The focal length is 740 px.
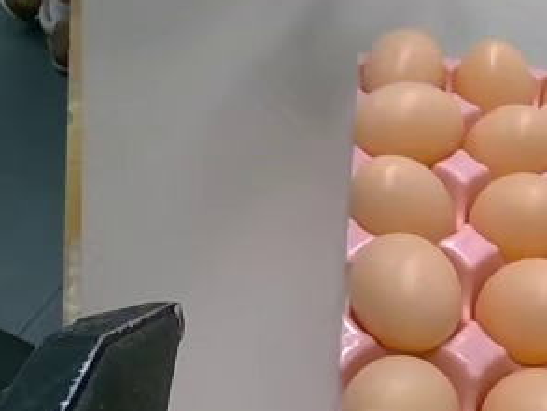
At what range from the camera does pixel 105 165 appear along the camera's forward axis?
13.89 inches

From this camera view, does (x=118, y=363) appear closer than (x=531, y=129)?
Yes

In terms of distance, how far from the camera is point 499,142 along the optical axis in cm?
31.0

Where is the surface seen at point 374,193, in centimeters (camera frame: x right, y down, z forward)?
(3.9, -0.5, 28.4)

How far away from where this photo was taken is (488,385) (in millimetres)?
240

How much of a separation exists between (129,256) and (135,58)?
0.144m

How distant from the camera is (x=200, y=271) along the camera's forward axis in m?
0.307

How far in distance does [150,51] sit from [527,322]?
26.4cm

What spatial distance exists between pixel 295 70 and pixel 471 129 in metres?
0.118

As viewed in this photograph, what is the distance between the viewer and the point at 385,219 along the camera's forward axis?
11.00 inches

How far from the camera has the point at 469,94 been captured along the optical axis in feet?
1.155

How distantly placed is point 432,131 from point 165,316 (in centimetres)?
23.4

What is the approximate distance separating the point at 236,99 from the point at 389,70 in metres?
0.082

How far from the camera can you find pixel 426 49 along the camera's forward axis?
14.23 inches

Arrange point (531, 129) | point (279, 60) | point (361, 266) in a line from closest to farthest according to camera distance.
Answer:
point (361, 266) → point (531, 129) → point (279, 60)

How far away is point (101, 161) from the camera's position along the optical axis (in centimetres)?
35.5

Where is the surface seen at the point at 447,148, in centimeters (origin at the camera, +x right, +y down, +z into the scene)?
(7.5, -2.5, 31.4)

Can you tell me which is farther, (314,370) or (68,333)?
(314,370)

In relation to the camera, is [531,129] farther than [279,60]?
No

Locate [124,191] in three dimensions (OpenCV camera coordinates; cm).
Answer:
(-6.5, -0.6, 34.0)

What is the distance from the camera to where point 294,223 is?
12.99 inches

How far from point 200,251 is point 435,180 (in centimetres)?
10.2

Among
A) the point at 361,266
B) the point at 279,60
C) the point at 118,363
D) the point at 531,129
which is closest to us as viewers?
the point at 118,363
